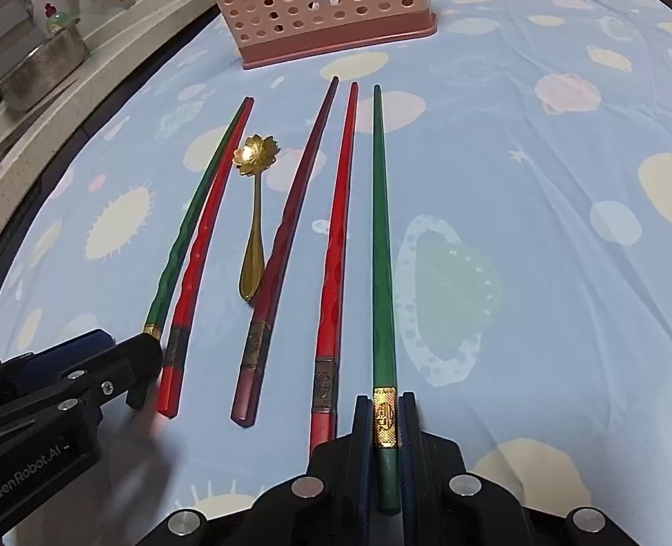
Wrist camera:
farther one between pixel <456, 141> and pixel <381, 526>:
pixel <456, 141>
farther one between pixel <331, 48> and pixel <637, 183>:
pixel <331, 48>
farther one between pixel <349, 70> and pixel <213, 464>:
pixel <349, 70>
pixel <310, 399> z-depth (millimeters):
133
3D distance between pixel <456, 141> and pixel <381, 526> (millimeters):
175
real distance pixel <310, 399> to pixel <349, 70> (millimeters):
242
